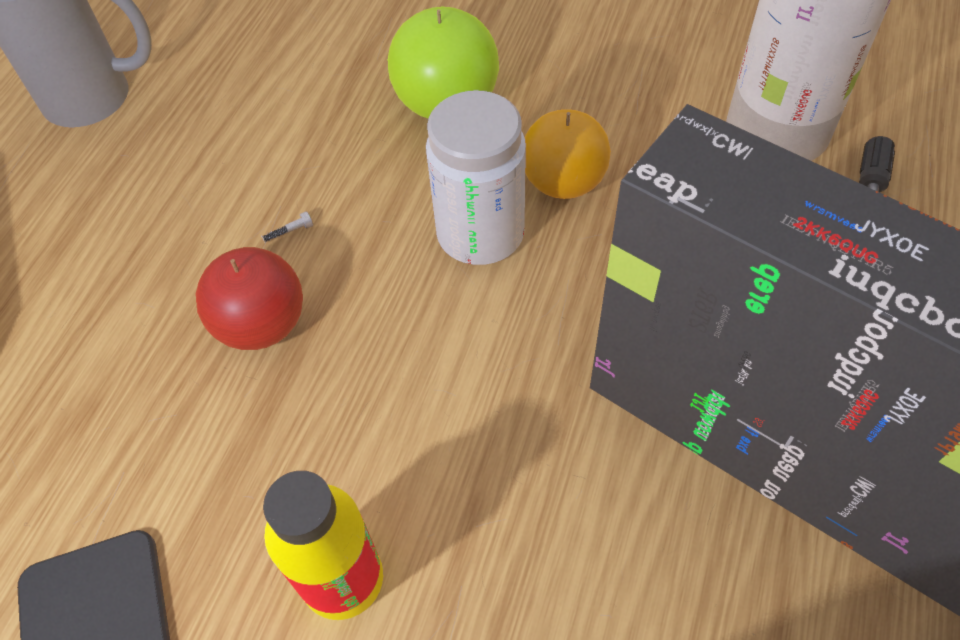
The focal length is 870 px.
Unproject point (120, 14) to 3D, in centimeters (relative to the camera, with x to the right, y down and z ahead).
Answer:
(-30.7, -26.1, 74.5)

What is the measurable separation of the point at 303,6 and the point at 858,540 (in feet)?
1.936

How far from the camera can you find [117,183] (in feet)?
2.105

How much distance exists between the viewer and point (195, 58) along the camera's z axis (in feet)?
2.335

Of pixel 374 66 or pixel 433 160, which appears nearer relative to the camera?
pixel 433 160

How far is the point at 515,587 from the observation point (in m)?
0.474

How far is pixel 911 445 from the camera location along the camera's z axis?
38.1 centimetres

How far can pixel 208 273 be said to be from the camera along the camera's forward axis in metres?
0.527

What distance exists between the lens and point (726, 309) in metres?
0.394

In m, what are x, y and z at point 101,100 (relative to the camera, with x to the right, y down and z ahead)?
(-0.289, -0.168, 0.666)

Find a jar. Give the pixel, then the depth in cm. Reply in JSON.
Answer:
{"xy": [477, 176], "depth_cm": 51.3}

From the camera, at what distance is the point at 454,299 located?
576mm

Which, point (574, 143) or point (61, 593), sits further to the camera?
point (574, 143)

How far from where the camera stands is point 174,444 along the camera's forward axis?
0.527m

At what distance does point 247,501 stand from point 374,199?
0.765 ft

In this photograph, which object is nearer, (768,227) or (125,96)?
(768,227)

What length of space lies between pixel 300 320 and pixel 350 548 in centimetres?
20.6

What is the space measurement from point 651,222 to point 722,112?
1.040 feet
